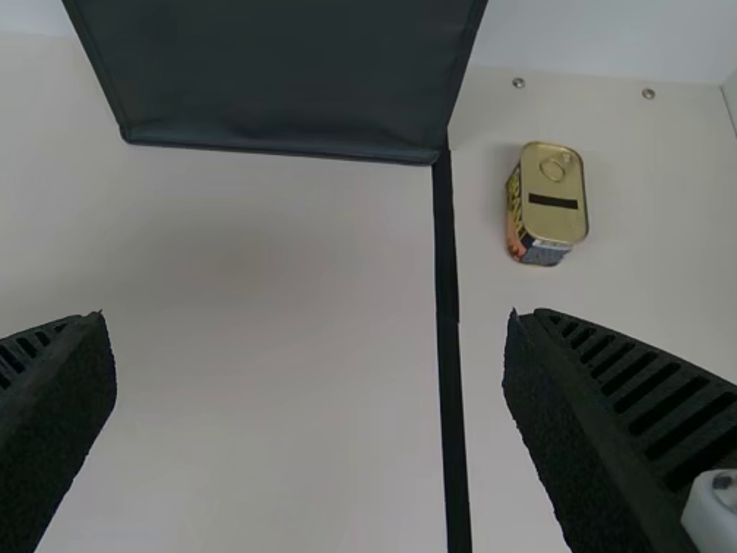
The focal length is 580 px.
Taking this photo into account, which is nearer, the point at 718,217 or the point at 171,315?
the point at 171,315

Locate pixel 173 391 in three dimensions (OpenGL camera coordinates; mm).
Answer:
(-147, -87, -427)

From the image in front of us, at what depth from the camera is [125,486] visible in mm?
393

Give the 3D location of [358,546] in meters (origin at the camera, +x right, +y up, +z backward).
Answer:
(-0.007, -0.187, -0.392)

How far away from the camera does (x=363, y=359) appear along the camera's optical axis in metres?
0.454

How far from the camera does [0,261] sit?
1.511 ft

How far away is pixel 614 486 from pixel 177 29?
0.440 m

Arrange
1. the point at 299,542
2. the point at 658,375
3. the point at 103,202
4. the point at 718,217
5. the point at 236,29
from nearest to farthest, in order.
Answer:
1. the point at 658,375
2. the point at 299,542
3. the point at 236,29
4. the point at 103,202
5. the point at 718,217

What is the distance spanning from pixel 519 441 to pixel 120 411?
0.299 meters

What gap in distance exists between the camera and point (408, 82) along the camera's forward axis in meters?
0.462

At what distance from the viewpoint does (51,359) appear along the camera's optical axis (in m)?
0.093

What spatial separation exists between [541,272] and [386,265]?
13.7 centimetres

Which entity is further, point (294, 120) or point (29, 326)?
point (294, 120)

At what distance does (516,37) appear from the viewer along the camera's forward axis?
23.22 inches

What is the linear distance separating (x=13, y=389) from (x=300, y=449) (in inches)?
13.80

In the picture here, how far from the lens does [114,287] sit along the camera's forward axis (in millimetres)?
460

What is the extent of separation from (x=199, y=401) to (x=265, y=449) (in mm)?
62

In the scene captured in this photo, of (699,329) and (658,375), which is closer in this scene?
(658,375)

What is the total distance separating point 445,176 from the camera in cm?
54.5

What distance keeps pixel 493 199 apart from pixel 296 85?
0.206 m

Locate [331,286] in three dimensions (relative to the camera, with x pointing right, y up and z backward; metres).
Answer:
(-0.031, -0.008, -0.480)

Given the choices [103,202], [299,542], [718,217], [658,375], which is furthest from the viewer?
[718,217]

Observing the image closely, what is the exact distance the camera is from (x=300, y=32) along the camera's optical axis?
1.383 feet
